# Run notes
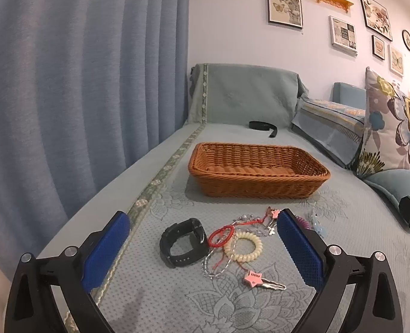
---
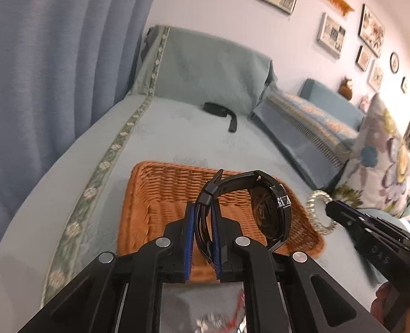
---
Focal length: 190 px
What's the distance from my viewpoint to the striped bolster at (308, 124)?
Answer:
67.0 centimetres
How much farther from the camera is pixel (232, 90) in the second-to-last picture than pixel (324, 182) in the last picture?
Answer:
68.1 centimetres
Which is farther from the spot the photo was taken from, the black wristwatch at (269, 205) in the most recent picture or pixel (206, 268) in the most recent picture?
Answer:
pixel (206, 268) in the most recent picture
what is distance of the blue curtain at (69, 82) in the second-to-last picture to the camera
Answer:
31.4 centimetres
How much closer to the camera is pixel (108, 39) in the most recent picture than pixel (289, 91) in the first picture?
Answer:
65.2 centimetres
